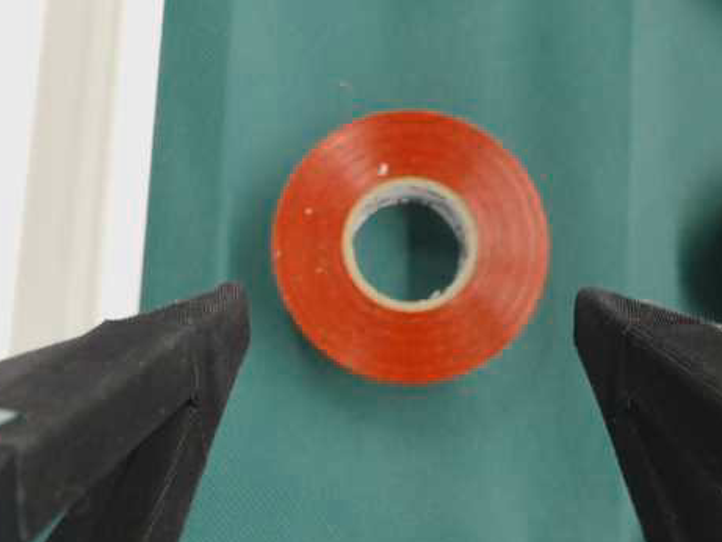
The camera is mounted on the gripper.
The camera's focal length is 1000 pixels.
Q: Between the surface at column 447, row 450 and the surface at column 108, row 351, which is further from where the shot was taken?
A: the surface at column 447, row 450
